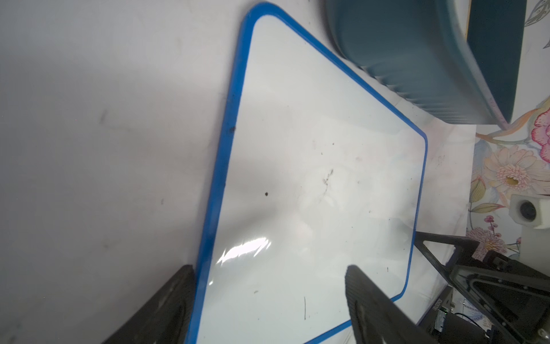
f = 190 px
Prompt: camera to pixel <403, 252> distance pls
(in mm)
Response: Roughly 262 mm.

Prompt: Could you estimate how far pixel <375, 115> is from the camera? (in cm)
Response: Looks like 18.6 cm.

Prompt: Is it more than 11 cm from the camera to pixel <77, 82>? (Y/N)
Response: N

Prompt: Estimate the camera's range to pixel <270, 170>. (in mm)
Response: Its depth is about 121 mm.

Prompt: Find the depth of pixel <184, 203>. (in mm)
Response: Depth: 94 mm.

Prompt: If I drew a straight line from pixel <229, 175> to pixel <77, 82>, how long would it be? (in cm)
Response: That's roughly 6.7 cm.

